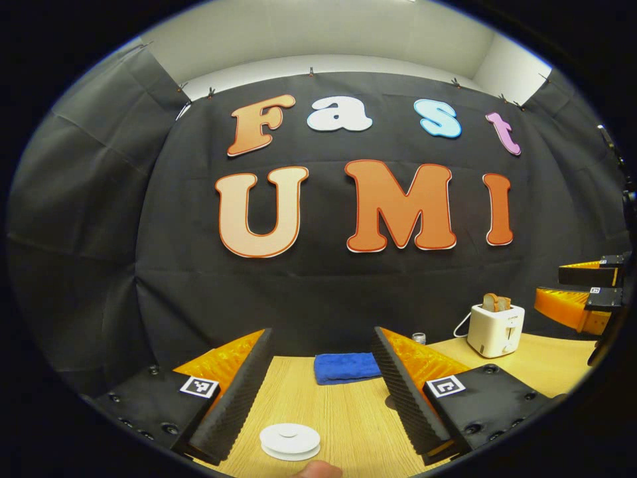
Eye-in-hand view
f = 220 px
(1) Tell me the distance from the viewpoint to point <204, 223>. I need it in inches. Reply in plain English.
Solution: The distance from the camera to point <204, 223> is 25.7 inches.
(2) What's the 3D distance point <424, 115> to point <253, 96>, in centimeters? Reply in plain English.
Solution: The distance of point <424, 115> from point <253, 96> is about 74.2 centimeters.
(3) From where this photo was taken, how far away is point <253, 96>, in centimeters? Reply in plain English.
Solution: The depth of point <253, 96> is 71.1 centimeters.
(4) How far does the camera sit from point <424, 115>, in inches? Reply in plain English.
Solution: Measured from the camera, point <424, 115> is 25.9 inches away.
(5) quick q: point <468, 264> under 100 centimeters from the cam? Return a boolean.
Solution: true
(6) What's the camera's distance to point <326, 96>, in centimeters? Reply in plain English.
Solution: The z-distance from the camera to point <326, 96> is 71.0 centimeters.
